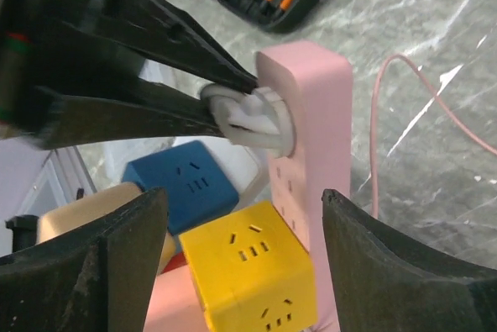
If detections are sorted by top-left-origin y in descending order, which comes first, the pink socket block located at 304,71 or the yellow cube adapter?
Answer: the yellow cube adapter
If the screen darkens row by row starting at the top, which of the pink socket block located at 304,71 or the yellow cube adapter goes dark first?
Answer: the pink socket block
